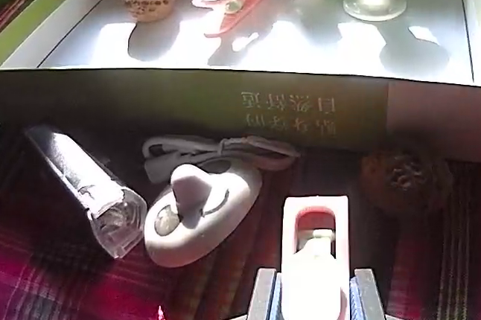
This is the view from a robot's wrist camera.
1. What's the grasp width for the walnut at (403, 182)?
2.9 centimeters
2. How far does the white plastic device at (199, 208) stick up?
2.6 centimeters
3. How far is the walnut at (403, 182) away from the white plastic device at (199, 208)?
6.1 centimeters
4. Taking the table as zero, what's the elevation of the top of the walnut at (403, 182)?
2.2 centimeters
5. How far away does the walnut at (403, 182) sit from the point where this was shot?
13.4 centimeters
